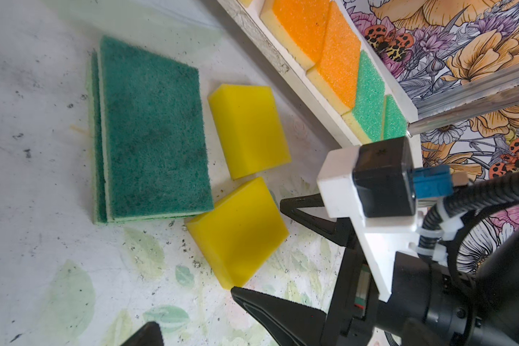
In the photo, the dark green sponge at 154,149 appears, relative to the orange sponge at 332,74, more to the left.
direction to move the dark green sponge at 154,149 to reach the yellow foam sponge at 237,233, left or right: right
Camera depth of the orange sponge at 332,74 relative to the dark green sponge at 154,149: farther.
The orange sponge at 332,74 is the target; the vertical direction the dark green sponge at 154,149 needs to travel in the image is up.
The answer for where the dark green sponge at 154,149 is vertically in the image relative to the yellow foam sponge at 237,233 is up.
